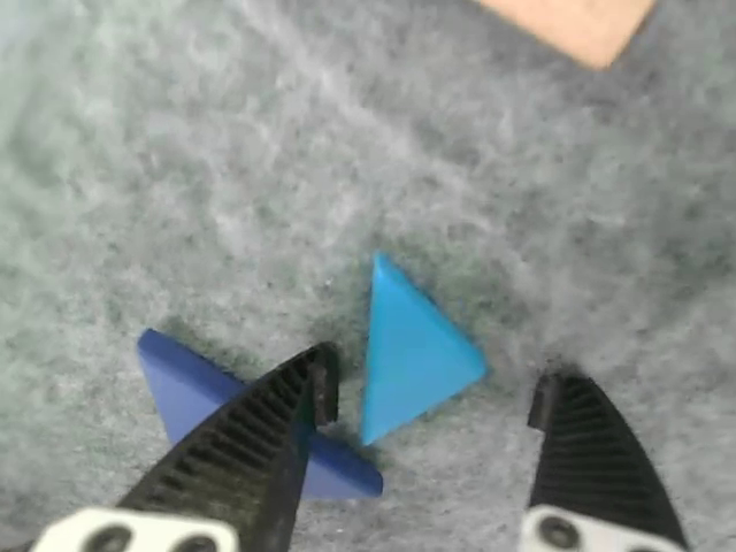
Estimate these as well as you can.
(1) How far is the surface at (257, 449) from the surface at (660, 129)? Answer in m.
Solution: ~0.087 m
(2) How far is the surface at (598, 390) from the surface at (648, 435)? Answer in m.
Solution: ~0.029 m
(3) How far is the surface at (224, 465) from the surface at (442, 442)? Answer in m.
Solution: ~0.057 m
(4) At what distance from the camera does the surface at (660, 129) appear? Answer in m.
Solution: ~0.087 m
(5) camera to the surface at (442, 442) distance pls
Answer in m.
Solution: ~0.124 m
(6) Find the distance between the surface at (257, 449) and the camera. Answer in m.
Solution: ~0.091 m
